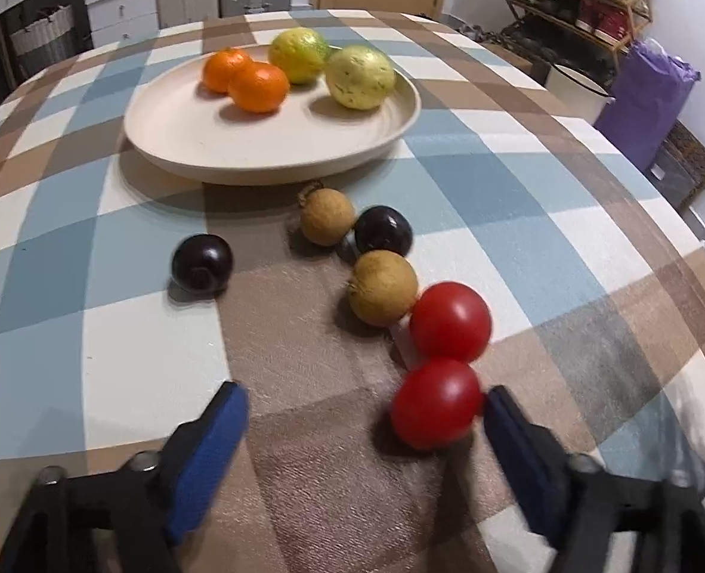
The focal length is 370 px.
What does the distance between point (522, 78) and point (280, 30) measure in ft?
1.174

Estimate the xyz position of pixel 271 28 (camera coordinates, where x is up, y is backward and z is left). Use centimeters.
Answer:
(38.7, -44.3, 12.4)

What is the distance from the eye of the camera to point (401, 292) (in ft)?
0.505

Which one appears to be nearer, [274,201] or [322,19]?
[274,201]

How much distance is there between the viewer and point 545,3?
1233mm

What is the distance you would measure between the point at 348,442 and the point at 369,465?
0.013 metres

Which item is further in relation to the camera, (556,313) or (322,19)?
(322,19)

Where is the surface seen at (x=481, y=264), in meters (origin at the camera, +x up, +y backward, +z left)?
(0.013, -0.203, -0.074)

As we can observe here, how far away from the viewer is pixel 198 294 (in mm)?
172

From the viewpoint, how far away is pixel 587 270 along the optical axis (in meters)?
0.211

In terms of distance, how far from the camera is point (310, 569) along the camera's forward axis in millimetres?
107

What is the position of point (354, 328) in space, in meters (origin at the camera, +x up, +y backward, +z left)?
(-0.020, -0.171, -0.001)

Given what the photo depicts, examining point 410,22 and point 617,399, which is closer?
point 617,399

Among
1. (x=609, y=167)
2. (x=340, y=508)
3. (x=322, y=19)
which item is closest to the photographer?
(x=340, y=508)

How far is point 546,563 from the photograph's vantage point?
10.8 cm

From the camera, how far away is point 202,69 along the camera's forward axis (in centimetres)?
27.5

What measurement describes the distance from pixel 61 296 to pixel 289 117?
21.0 cm

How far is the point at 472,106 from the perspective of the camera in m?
0.329

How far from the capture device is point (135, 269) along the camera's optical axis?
177 millimetres

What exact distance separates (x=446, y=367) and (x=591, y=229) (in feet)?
0.662

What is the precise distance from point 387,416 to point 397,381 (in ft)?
0.055

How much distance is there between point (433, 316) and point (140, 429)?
134 millimetres

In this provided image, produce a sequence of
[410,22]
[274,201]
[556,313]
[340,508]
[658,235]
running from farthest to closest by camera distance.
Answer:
[410,22]
[658,235]
[274,201]
[556,313]
[340,508]
